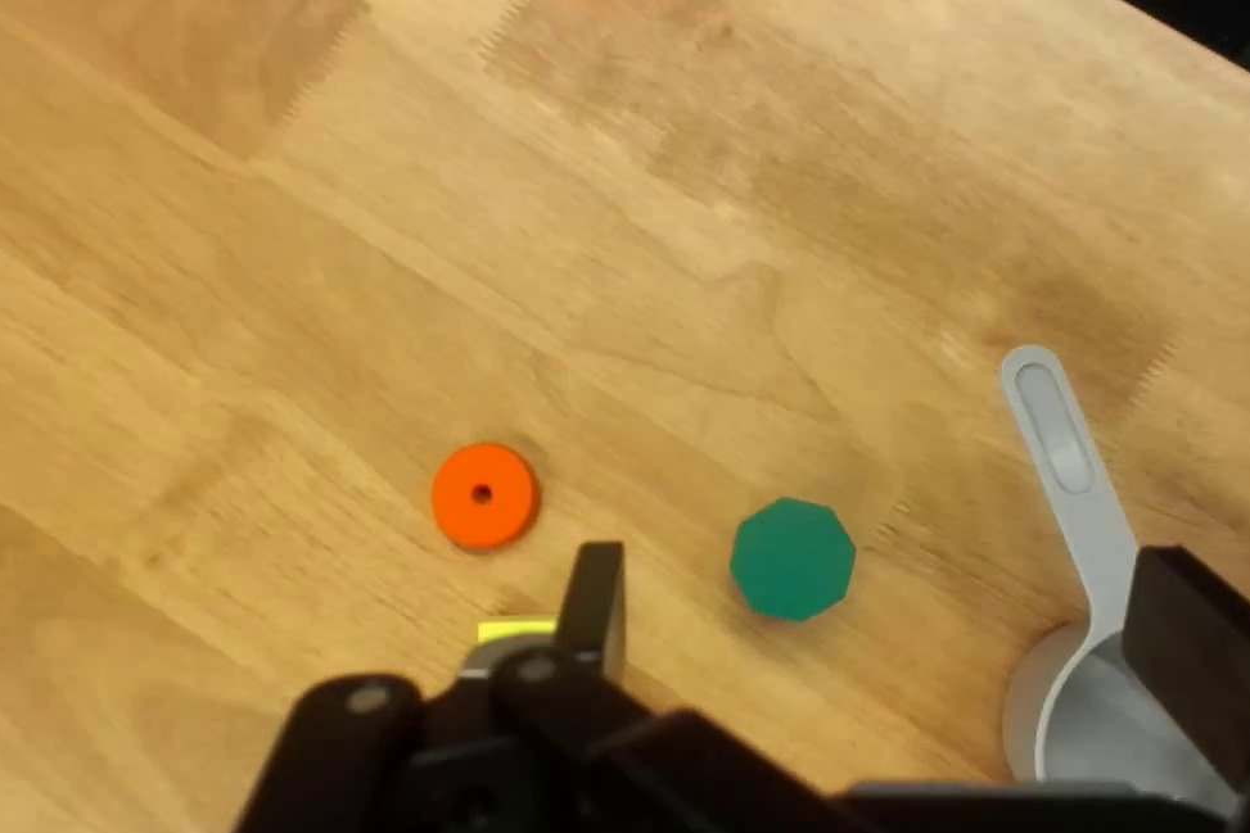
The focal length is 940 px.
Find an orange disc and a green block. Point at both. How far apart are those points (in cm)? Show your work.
Orange disc: pixel (484, 492), depth: about 33.5 cm
Green block: pixel (793, 547), depth: about 29.4 cm
Gap across the image: about 10.7 cm
Depth gap = 33.5 - 29.4 = 4.1 cm
Total distance = sqrt(gap across the image^2 + depth gap^2) = sqrt(10.7^2 + 4.1^2) = 11.5 cm
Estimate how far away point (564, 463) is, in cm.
33.9
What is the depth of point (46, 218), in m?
0.353
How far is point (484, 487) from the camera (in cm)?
33.4
